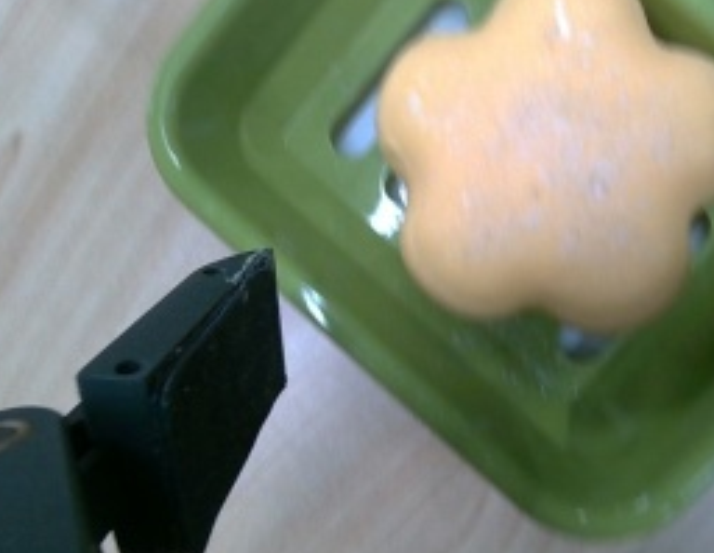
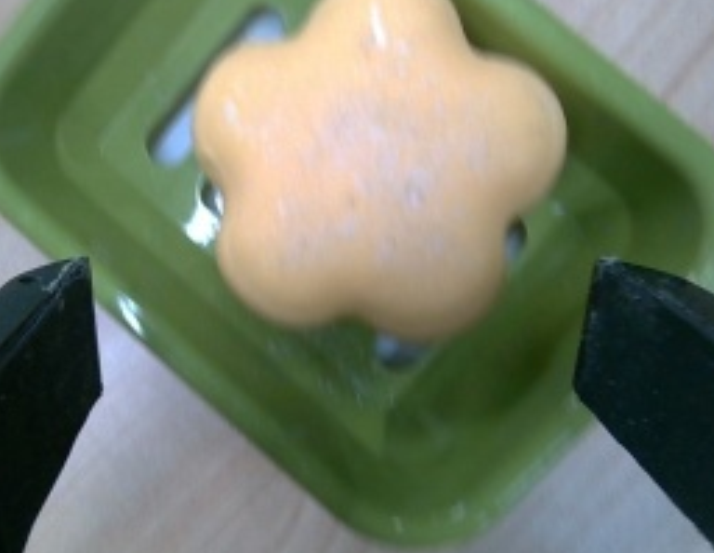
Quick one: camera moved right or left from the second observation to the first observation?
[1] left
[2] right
1
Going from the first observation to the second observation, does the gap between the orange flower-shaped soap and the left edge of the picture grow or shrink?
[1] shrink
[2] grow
1
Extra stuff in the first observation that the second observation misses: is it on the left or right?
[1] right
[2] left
2
